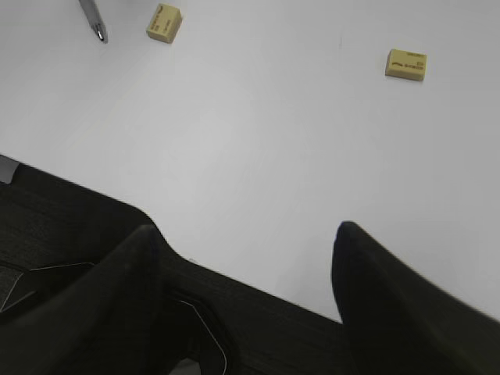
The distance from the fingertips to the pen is 33.5 cm.
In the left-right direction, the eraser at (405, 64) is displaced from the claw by 14.3 cm right.
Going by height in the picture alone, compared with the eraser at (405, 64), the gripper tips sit lower.
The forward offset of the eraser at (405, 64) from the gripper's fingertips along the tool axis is 24.4 cm.
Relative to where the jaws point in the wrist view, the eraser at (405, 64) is 2.0 cm up.
